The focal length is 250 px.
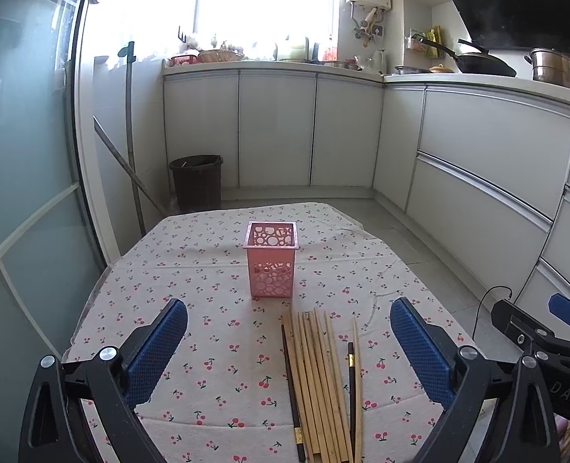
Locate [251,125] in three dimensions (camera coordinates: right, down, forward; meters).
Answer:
(-0.176, -0.552, 1.220)

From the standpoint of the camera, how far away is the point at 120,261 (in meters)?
0.459

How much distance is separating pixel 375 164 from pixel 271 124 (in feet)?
2.176

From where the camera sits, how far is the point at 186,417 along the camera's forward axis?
20.8 centimetres

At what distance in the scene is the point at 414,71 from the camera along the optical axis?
1.029 meters

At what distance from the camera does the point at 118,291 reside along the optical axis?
377 mm

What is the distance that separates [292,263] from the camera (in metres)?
0.367

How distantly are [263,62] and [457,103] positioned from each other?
3.030 ft

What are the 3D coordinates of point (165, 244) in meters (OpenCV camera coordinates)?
(-0.273, 0.028, 0.526)

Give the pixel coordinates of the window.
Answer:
(266,7)

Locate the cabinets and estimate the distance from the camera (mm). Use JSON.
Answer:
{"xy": [274, 129], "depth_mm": 1250}

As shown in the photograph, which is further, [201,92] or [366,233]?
[201,92]

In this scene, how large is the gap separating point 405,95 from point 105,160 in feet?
4.308

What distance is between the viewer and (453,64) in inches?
43.53

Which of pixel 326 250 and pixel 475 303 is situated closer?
pixel 326 250

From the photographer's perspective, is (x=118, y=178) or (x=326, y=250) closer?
(x=326, y=250)

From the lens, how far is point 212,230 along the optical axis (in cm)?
57.9

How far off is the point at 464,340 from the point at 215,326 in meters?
0.391

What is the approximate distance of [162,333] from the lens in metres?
0.084
